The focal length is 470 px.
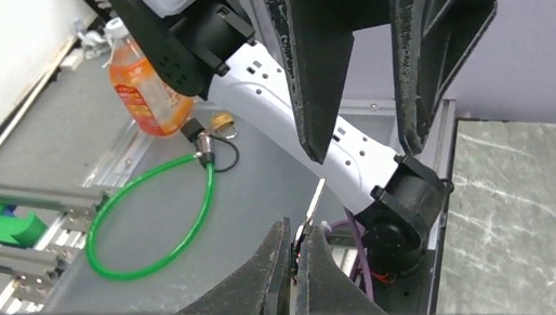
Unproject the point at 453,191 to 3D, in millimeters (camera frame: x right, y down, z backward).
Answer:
(236, 45, -610)

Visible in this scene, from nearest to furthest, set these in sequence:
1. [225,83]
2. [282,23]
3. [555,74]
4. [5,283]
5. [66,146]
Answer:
1. [282,23]
2. [225,83]
3. [555,74]
4. [5,283]
5. [66,146]

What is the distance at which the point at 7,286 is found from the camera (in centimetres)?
69.9

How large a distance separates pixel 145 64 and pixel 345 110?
1.058 ft

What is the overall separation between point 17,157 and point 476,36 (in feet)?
8.406

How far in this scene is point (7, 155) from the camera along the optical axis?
94.77 inches

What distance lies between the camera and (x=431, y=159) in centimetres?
64.8

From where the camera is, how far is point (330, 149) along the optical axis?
45.3cm

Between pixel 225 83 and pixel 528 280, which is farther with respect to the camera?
pixel 528 280

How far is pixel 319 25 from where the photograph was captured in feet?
0.589

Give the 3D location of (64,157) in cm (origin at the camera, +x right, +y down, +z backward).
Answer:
(-98.5, 0.2, -226.1)

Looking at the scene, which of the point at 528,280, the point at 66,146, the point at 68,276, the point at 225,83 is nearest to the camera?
the point at 225,83

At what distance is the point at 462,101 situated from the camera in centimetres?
71.6

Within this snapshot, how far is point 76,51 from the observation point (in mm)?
3020

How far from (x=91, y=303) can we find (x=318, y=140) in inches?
22.43

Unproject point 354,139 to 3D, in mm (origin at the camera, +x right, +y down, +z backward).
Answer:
(77, -18, -467)

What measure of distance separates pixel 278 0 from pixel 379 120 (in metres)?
0.595

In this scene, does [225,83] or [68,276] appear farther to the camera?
[68,276]

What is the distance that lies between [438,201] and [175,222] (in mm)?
389

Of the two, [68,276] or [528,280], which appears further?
[68,276]

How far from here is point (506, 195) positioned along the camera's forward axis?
1.910ft

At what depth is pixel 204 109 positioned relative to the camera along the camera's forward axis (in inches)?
34.52

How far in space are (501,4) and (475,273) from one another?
13.46 inches
